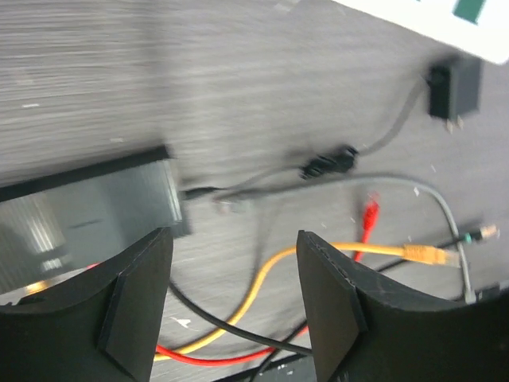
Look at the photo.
(1) Do you know how far the fingertips are from the red plug? (Unit: mm) Roughly is fine. Format: JSON
Solution: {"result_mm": 231}
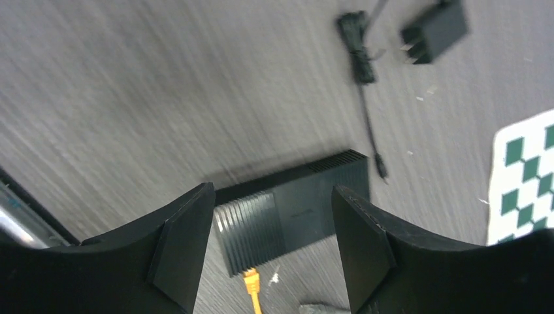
(2) Do you know how far the fingertips are from the yellow plug? (Unit: mm) Roughly is fine. Format: JSON
Solution: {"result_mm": 127}
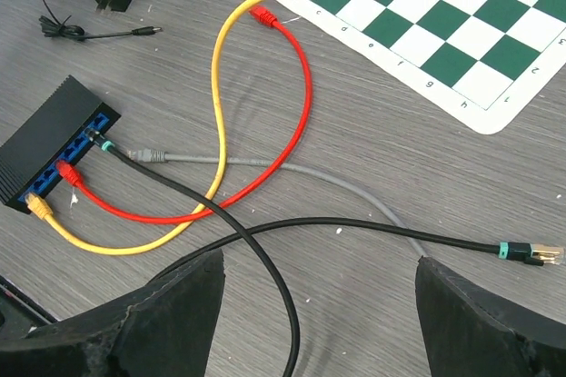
(3) Do you know how far the fingertips are from the red plug @ (70, 174)? (Unit: mm) Roughly is fine. Format: JSON
Solution: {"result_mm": 350}
